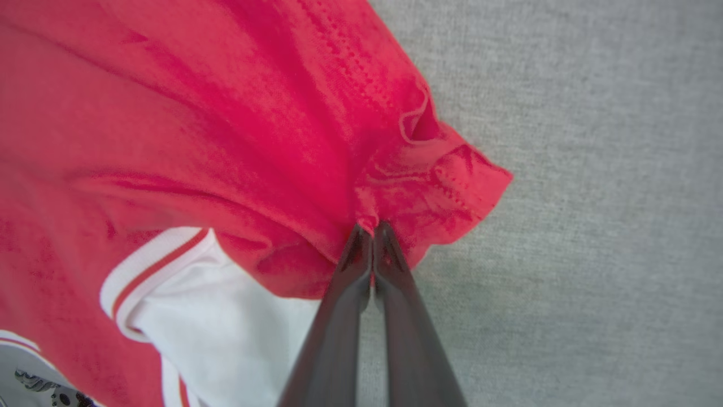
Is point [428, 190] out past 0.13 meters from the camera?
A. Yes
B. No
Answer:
B
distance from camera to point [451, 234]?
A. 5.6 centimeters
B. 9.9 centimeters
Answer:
B
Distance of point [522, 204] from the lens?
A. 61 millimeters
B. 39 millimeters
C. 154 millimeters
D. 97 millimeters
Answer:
D
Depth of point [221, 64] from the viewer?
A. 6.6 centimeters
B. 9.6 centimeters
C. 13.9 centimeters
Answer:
B
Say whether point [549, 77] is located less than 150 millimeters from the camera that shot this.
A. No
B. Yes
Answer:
B
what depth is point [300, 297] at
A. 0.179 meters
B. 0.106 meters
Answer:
B
